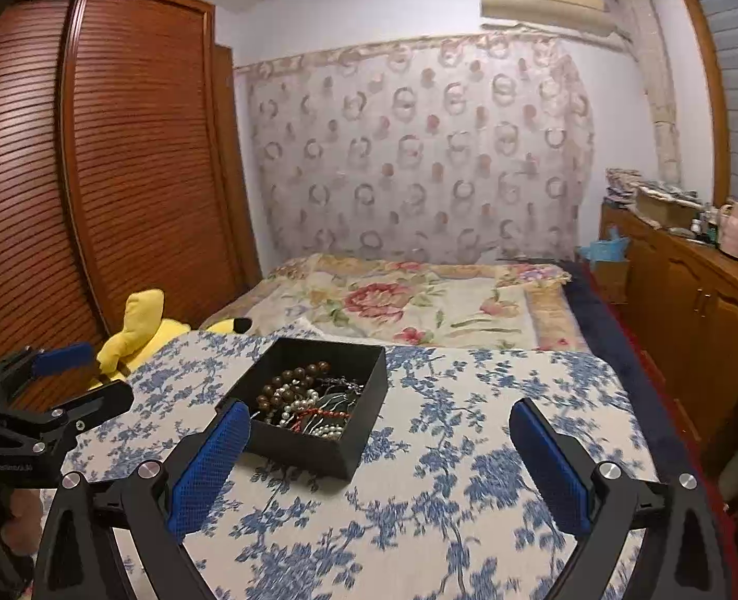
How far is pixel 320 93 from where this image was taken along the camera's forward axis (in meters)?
1.826

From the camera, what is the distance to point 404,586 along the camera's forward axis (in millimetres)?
151

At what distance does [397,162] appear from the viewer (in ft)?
6.356

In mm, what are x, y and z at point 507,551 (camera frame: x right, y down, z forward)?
(97, 177, 160)

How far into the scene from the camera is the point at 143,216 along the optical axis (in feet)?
2.804

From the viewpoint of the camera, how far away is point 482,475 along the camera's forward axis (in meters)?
0.228

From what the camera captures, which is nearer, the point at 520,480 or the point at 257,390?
the point at 520,480

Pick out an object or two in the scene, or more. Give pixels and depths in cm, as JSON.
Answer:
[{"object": "box", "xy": [298, 451], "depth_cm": 24.0}]

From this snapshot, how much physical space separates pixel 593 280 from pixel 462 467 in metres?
1.248

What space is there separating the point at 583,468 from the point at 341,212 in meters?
2.213

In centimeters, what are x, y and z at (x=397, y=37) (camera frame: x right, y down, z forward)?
(16.2, -170.2, 156.1)

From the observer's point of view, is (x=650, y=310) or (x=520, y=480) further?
(x=650, y=310)

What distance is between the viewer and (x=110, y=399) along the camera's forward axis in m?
0.121

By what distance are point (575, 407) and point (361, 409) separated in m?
0.223

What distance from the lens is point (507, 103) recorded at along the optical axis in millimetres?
1586

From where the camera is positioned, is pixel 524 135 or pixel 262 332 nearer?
pixel 262 332

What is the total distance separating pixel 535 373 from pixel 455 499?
0.618 ft

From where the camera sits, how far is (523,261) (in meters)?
1.974
